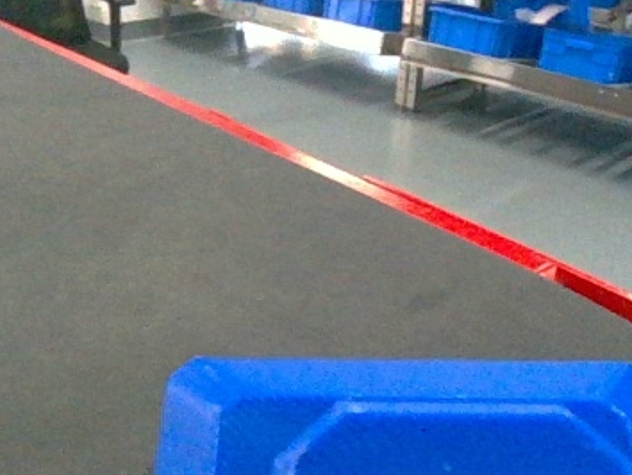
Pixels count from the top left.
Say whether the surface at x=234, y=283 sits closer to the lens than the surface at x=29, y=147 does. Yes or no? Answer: Yes
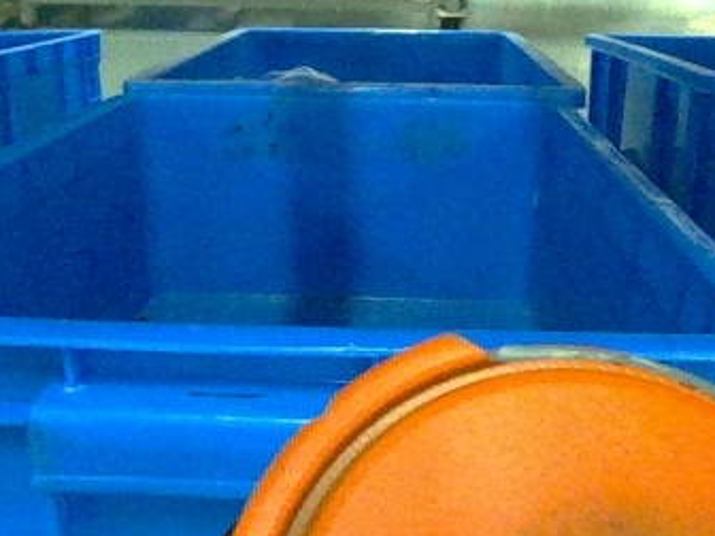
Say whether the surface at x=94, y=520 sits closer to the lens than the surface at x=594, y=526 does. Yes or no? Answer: No
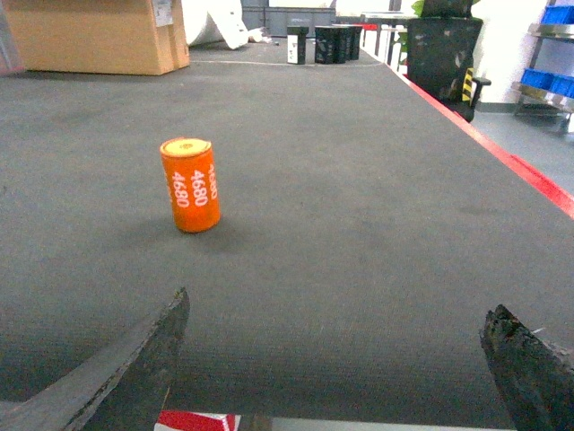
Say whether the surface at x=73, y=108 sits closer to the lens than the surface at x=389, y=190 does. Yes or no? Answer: No
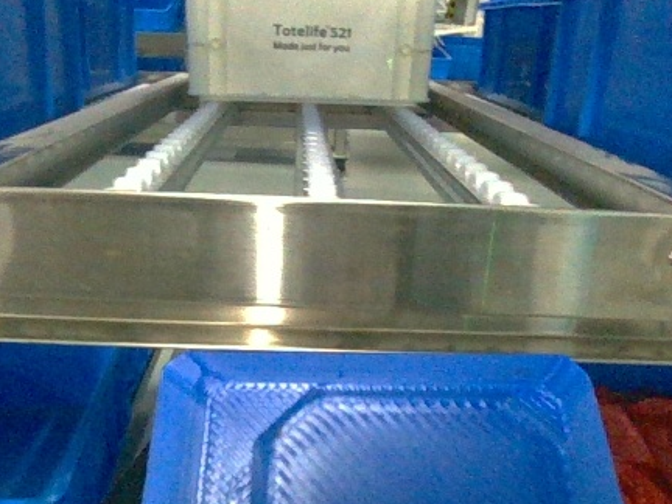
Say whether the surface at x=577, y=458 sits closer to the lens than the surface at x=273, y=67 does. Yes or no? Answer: Yes
